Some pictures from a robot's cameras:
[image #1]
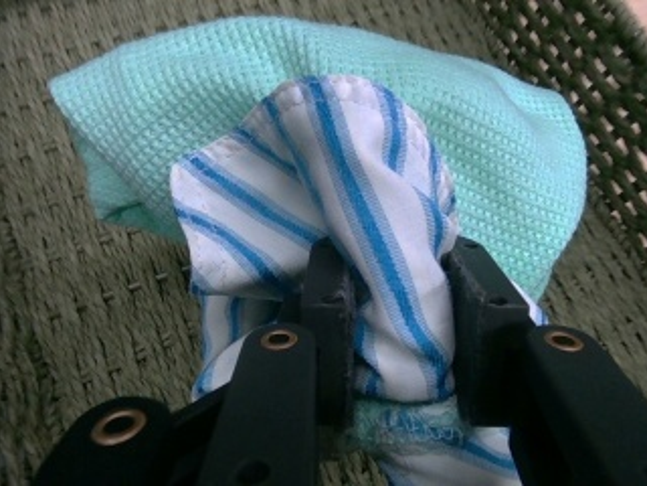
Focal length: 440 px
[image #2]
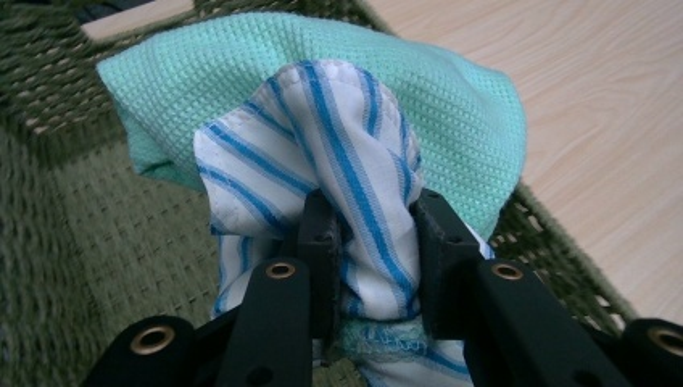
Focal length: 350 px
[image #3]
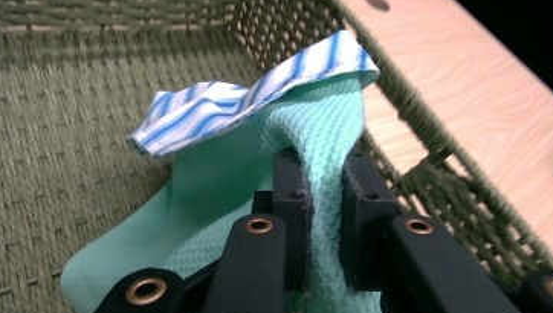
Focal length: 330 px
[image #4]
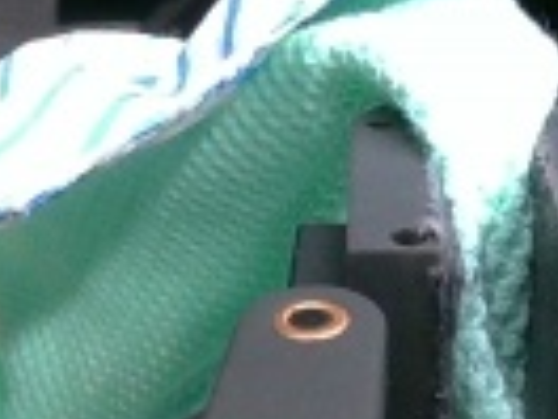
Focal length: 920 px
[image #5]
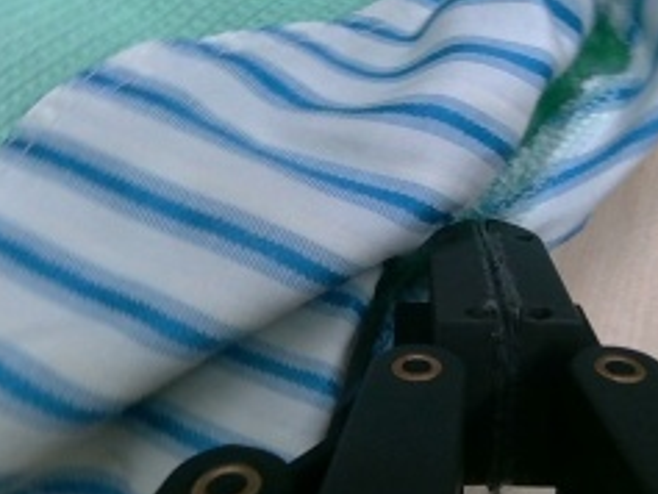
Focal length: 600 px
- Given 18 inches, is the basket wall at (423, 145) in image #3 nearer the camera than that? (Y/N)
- Y
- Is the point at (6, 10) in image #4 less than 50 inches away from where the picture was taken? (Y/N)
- N
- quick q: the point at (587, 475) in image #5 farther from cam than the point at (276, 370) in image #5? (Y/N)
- N
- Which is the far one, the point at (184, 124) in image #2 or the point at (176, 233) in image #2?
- The point at (176, 233) in image #2
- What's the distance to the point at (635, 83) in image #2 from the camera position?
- 14.7 inches
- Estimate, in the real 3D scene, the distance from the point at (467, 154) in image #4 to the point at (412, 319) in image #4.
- 0.9 inches
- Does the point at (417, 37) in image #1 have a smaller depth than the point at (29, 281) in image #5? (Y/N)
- N
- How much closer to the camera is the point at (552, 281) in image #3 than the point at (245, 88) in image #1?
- 1.7 inches
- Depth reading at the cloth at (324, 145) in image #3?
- 4.0 inches
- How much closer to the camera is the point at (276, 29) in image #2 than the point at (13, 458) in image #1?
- 1.9 inches
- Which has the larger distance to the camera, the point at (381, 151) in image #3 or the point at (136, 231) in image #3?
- The point at (381, 151) in image #3
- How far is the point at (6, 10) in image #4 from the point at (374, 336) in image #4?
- 86.8 inches
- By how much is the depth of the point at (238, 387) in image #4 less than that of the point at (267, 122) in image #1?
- 1.0 inches
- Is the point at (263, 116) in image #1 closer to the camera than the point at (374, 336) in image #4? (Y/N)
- N
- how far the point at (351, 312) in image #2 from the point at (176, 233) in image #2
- 9.0 inches
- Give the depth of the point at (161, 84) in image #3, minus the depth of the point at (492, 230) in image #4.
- 7.2 inches
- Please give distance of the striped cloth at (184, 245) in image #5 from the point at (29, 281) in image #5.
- 0.8 inches
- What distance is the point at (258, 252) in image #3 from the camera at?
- 2.5 inches
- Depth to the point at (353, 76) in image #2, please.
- 3.3 inches
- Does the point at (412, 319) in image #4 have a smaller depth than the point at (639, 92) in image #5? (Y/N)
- Y
